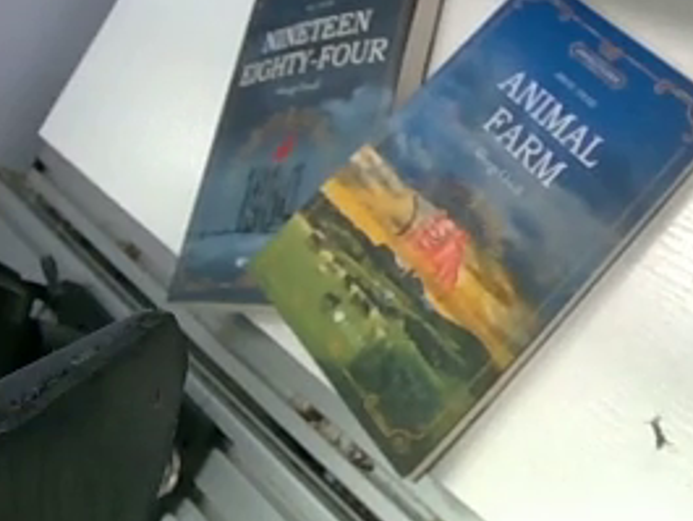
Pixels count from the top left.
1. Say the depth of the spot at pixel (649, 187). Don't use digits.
four hundred thirteen millimetres
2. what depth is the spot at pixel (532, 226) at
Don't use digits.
four hundred forty-five millimetres
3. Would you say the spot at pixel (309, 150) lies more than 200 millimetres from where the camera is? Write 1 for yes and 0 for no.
1
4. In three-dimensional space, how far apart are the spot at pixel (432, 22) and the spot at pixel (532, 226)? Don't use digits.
one hundred fifty-three millimetres
